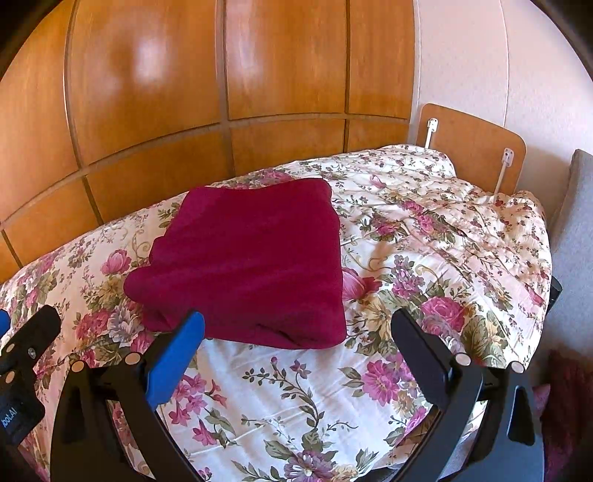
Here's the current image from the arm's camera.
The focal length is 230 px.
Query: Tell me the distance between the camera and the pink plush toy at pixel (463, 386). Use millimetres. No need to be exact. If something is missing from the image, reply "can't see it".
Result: can't see it
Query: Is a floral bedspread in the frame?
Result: Yes
